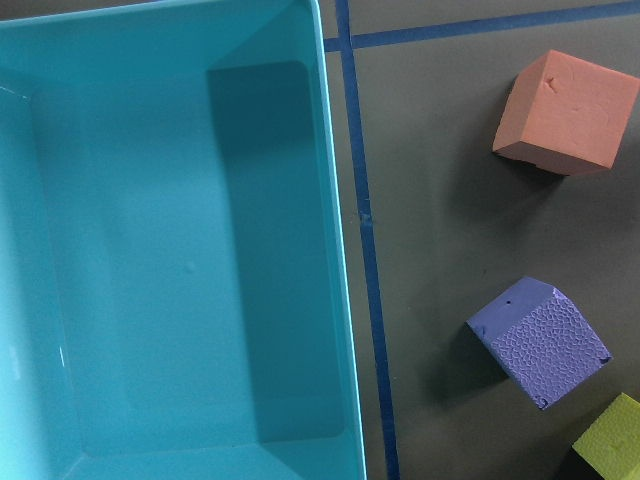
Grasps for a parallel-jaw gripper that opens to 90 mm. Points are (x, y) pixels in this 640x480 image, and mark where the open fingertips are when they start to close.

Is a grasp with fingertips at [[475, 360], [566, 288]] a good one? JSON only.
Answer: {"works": true}

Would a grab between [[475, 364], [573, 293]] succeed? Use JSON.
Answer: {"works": true}

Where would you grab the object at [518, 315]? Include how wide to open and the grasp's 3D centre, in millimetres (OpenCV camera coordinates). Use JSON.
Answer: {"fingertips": [[485, 372], [577, 302]], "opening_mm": 83, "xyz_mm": [154, 70, 340]}

